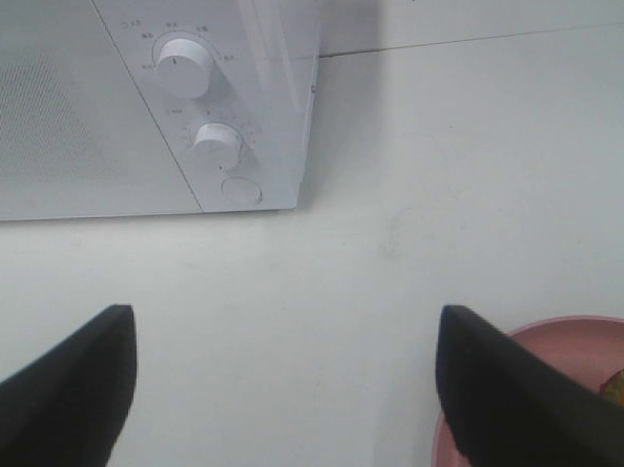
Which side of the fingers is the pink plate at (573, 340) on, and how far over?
Right by 7.7 in.

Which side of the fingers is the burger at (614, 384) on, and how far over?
Right by 7.4 in.

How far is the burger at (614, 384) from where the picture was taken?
About 11.8 in.

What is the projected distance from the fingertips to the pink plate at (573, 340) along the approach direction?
About 7.7 in.

